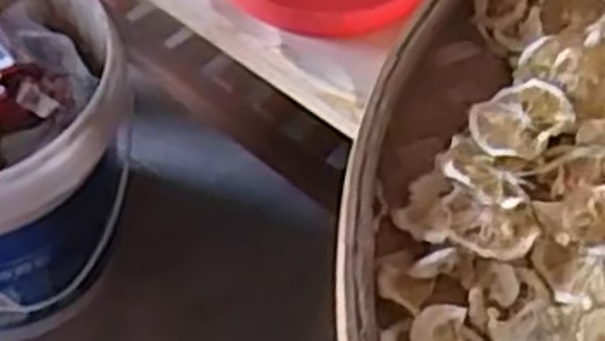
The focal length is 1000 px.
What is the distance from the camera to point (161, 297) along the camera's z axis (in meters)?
0.98

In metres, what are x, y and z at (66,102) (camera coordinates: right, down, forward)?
(-0.191, -0.055, 0.810)

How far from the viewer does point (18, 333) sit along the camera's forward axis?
3.135 feet

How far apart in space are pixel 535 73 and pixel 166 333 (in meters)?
0.57

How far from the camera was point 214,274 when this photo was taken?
97.1cm

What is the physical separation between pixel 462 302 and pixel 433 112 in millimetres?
106

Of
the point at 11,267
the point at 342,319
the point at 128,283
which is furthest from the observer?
the point at 128,283

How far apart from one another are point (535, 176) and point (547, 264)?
48 millimetres

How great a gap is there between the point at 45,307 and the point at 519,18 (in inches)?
22.09

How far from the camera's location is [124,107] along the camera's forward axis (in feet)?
2.76

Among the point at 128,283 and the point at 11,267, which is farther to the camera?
the point at 128,283

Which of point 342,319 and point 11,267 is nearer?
point 342,319

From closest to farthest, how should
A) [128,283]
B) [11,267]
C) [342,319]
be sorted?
1. [342,319]
2. [11,267]
3. [128,283]

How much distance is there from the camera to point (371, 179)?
0.45 meters

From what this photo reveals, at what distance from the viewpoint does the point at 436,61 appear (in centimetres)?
51.3

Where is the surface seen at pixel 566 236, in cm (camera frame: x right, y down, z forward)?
(11.4, 2.9, 43.3)

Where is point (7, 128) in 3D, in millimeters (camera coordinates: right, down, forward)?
(-249, -36, 848)

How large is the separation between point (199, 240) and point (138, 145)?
0.18 m

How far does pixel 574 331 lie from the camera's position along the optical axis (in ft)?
1.36

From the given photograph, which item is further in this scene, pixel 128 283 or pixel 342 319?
pixel 128 283

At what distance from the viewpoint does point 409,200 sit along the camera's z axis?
0.46 metres

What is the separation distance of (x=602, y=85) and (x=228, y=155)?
2.210 ft

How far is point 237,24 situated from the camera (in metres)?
0.55
